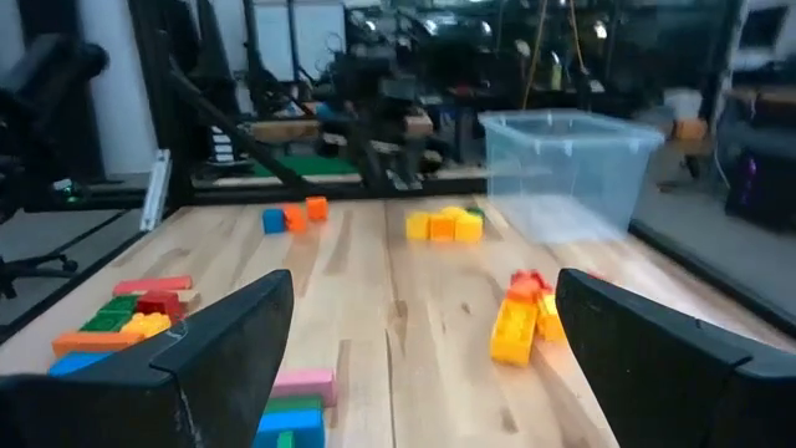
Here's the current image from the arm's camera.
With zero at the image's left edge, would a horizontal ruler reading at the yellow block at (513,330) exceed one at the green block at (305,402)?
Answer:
Yes.
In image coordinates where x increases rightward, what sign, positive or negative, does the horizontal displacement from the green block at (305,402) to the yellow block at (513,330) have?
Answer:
Positive.
